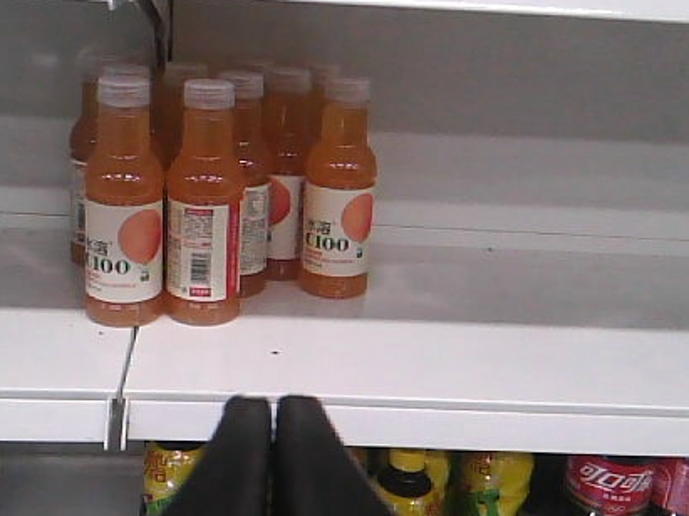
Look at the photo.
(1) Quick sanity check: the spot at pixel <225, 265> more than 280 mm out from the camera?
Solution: yep
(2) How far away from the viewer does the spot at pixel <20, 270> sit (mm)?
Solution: about 747 mm
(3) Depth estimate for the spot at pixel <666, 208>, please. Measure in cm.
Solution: about 94.9 cm
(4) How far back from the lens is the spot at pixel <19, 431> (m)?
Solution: about 0.556 m
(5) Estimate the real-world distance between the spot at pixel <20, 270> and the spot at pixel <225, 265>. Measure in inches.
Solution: about 8.6 in
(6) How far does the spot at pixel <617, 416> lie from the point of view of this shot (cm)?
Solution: about 61.8 cm
